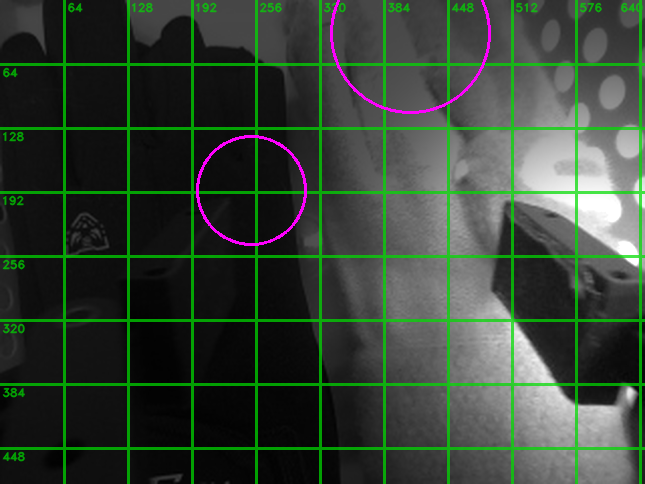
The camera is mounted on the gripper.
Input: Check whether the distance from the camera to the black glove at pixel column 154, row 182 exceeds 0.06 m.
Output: Yes.
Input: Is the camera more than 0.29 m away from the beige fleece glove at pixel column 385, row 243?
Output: No.
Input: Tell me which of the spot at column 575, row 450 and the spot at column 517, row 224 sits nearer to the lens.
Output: The spot at column 517, row 224.
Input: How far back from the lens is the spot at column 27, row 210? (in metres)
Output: 0.142 m.
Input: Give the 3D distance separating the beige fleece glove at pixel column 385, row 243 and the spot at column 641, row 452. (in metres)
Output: 0.076 m.
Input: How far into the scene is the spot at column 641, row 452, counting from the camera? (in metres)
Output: 0.064 m.
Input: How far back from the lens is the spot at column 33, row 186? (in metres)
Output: 0.142 m.
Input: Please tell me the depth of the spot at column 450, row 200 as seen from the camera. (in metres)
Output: 0.117 m.
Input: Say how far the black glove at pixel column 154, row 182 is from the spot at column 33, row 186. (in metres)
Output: 0.039 m.
